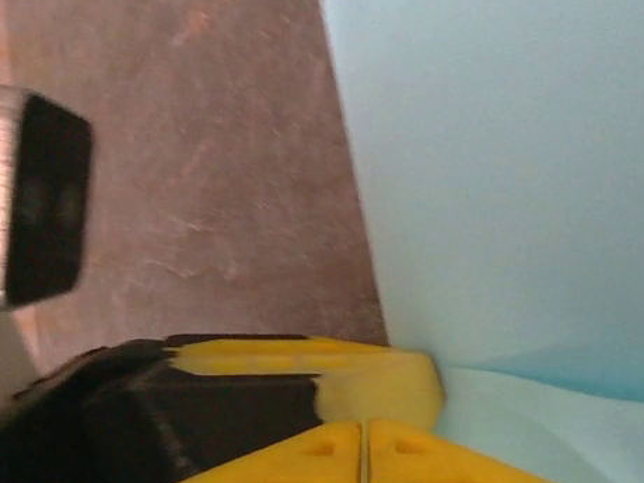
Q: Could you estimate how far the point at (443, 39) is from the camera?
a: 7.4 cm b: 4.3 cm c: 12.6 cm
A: c
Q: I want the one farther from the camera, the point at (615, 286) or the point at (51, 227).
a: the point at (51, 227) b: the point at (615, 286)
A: a
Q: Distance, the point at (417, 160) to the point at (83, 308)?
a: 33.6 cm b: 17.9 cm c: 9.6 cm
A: a
